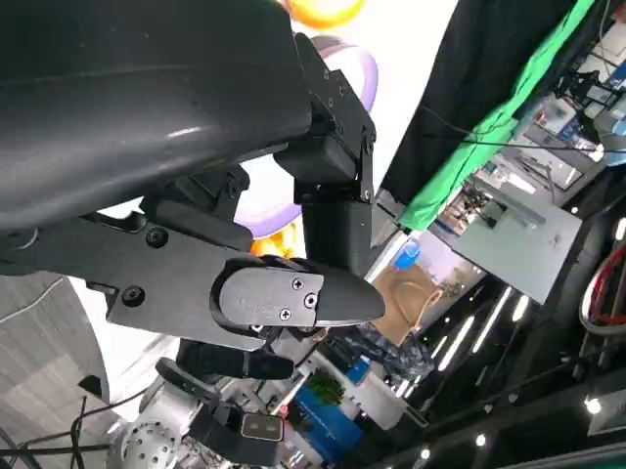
As for pixel [548, 133] and pixel [107, 355], the farther away is pixel [548, 133].
From the lens, pixel [611, 224] is about 3.96 meters away.
Pixel [107, 355] and pixel [548, 133] sit about 5.82 meters from each other.
